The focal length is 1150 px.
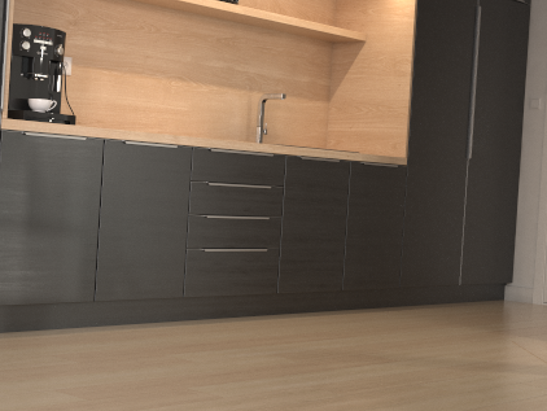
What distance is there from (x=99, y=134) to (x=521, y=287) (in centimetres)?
342

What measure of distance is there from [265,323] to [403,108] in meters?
1.68

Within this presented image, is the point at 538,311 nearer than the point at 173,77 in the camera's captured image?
No

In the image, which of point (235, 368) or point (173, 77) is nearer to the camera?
point (235, 368)

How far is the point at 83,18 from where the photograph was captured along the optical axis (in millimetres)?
5510

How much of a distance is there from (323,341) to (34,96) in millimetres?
1587

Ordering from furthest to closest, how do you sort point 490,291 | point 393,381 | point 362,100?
1. point 490,291
2. point 362,100
3. point 393,381

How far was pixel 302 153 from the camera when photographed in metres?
5.80

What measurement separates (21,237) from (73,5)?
135cm

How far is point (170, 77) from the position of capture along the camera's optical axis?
19.4ft

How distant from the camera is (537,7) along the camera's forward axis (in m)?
7.25

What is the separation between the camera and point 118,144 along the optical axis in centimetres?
495

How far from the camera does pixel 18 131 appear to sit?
4625 mm

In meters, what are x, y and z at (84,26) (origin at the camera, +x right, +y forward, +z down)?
(-0.89, 5.52, -0.85)

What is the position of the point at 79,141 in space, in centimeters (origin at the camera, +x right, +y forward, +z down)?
(-80, 481, -26)

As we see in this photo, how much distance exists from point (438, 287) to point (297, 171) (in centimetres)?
150

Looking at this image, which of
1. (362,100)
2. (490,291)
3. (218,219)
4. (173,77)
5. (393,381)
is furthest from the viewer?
(490,291)

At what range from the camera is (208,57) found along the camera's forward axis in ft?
20.0

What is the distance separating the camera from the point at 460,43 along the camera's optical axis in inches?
265

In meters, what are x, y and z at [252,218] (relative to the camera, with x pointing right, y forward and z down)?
(-0.10, 5.55, 0.06)

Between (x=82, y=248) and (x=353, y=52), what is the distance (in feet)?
8.14

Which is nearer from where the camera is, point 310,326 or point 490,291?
point 310,326

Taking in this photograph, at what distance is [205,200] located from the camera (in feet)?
17.5
